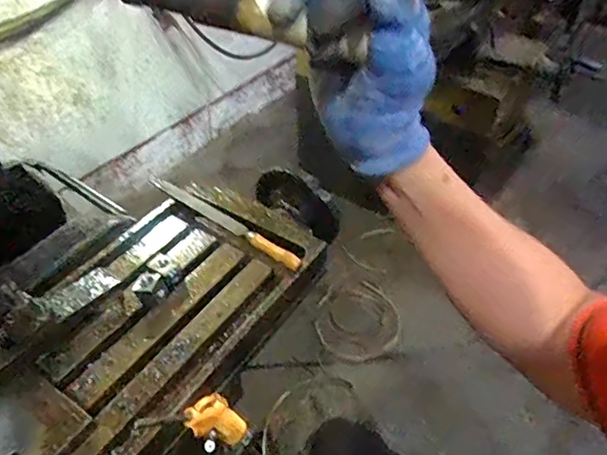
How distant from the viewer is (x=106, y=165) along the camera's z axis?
6.355 feet

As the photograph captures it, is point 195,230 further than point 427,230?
Yes

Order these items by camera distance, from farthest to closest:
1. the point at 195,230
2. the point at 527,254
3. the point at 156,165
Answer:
the point at 156,165 > the point at 195,230 > the point at 527,254

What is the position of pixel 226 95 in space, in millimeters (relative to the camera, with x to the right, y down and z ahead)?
(-352, -602, 2246)

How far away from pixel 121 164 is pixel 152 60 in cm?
42.8

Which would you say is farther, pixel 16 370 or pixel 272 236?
pixel 272 236

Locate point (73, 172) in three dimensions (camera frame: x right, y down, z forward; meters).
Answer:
(-0.839, -0.202, 1.793)

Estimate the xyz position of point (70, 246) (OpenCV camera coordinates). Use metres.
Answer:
(-0.295, 0.024, 0.620)

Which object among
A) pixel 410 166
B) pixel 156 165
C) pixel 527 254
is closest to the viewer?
pixel 410 166

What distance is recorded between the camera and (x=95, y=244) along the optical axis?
63.4cm

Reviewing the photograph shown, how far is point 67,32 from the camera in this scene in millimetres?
1574

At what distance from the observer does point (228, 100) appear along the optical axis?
2.262 meters

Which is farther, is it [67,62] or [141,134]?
[141,134]

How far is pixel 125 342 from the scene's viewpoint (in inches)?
21.31

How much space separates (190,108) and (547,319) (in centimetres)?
198.4

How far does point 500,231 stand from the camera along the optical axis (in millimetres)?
340

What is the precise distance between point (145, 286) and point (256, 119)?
1863mm

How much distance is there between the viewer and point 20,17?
1.452 meters

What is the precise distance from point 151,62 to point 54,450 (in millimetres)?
1683

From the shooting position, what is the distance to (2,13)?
1414 mm

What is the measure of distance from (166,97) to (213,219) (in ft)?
4.856

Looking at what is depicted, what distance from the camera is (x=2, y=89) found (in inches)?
59.54

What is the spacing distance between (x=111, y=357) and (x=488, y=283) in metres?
0.396
